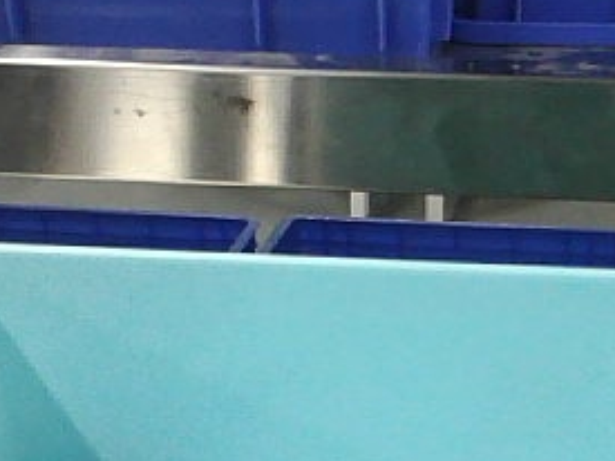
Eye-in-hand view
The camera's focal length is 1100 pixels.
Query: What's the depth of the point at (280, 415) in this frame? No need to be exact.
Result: 32 cm
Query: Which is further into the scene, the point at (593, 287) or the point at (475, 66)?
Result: The point at (475, 66)
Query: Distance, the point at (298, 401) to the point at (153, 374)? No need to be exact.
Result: 4 cm
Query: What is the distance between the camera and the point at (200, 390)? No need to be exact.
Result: 32 cm
